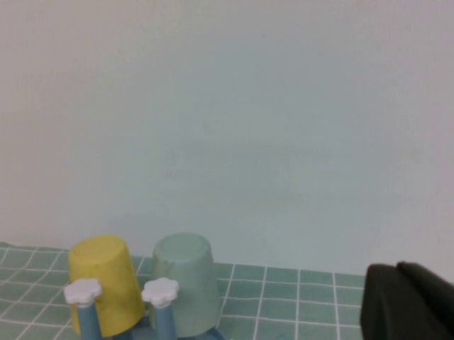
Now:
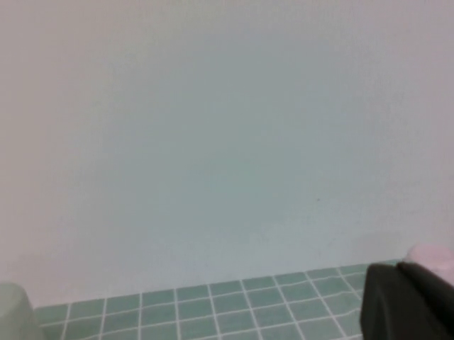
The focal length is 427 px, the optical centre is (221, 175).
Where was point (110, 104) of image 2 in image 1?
[299, 82]
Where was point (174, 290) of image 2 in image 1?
[333, 274]
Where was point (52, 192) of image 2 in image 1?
[234, 161]
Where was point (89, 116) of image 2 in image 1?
[277, 93]
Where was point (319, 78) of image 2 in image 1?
out of view
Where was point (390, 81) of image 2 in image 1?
out of view
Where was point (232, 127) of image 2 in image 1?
[425, 115]
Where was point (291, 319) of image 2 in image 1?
out of view
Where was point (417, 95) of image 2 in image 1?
out of view
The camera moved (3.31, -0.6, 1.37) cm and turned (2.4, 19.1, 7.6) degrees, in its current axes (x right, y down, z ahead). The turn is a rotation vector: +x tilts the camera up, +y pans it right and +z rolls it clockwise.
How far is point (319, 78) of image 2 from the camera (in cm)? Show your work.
In image 1: out of view, so can't triangulate
Depth ≈ 49.0 cm
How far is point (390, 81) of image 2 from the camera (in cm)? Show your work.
In image 1: out of view, so can't triangulate
Depth ≈ 50.6 cm
